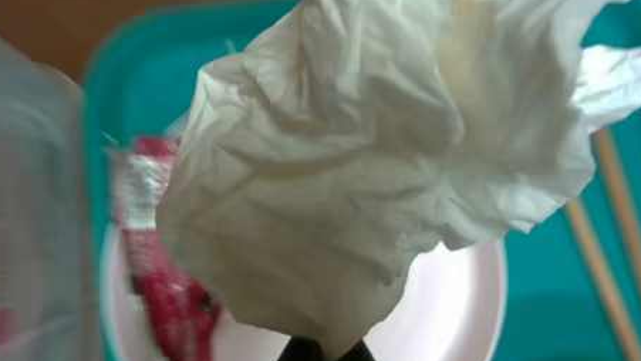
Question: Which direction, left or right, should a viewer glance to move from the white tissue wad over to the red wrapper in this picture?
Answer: Left.

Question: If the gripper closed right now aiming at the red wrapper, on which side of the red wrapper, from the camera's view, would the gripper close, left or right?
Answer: Right.

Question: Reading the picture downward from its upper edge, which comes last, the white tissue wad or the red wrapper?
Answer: The red wrapper.

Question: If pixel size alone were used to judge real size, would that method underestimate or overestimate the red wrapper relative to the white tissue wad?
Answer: Underestimate.

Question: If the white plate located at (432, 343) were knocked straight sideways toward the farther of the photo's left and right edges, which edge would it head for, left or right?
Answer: Left.

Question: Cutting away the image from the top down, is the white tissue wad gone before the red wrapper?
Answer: Yes.

